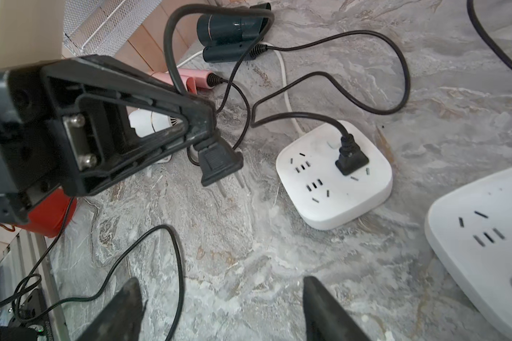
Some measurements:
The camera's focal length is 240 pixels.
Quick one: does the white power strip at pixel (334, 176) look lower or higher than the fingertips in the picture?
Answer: higher
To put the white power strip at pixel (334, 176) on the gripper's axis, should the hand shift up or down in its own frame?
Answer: down
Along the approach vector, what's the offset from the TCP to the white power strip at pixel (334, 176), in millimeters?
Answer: approx. 152mm
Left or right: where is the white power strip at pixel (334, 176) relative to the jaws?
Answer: right
